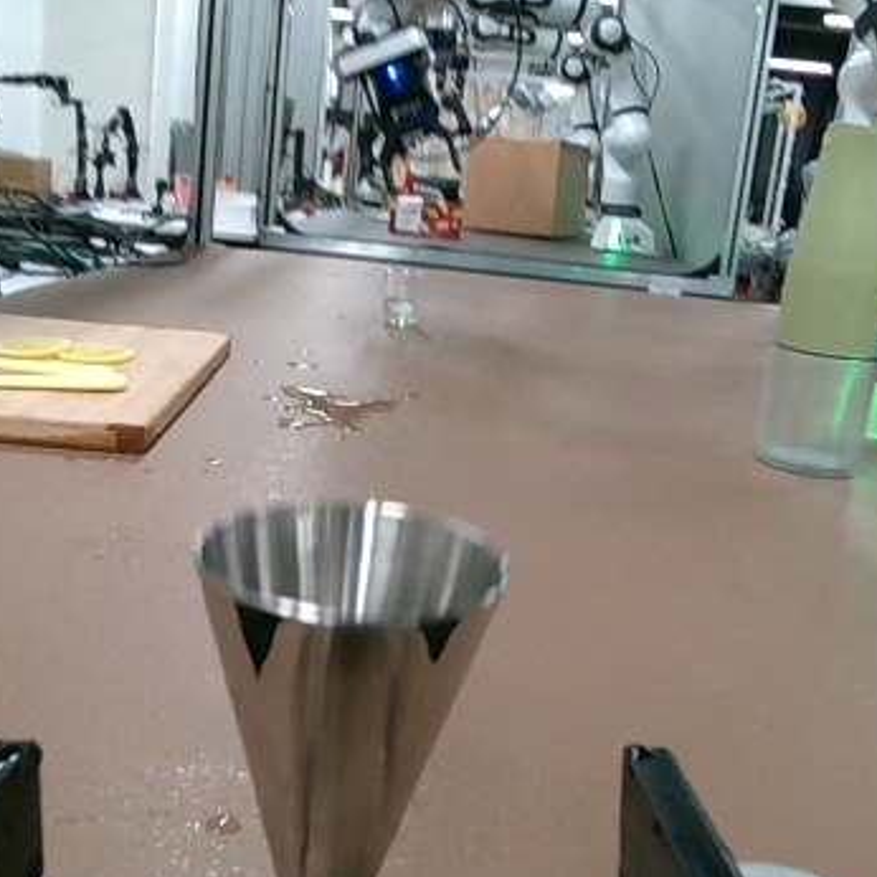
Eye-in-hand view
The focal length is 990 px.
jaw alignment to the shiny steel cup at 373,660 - 1 cm to the right; 3 cm up
